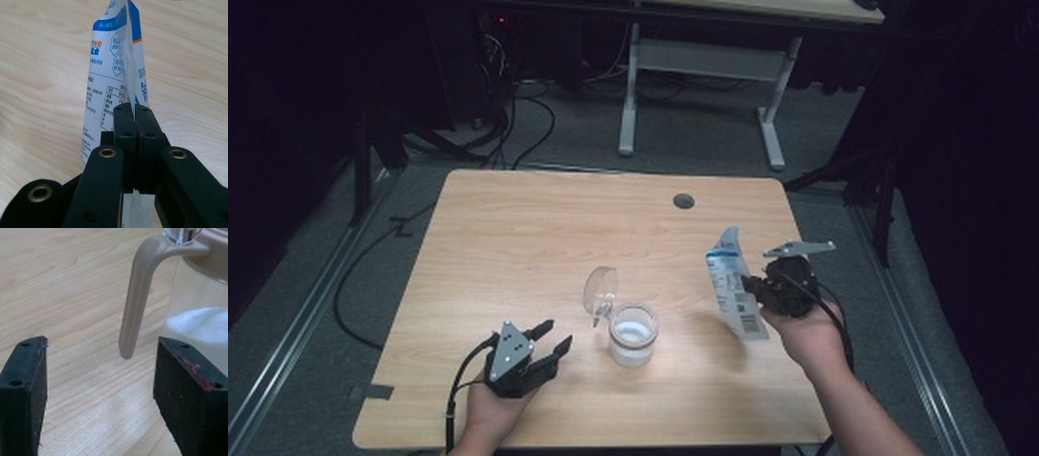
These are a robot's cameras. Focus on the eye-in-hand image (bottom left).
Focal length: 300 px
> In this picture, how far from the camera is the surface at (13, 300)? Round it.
0.27 m
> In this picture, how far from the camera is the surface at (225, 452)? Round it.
0.08 m
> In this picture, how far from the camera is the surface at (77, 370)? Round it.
0.20 m
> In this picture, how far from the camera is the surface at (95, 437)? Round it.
0.16 m
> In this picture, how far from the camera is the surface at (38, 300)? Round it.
0.27 m
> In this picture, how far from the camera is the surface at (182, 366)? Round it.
0.09 m
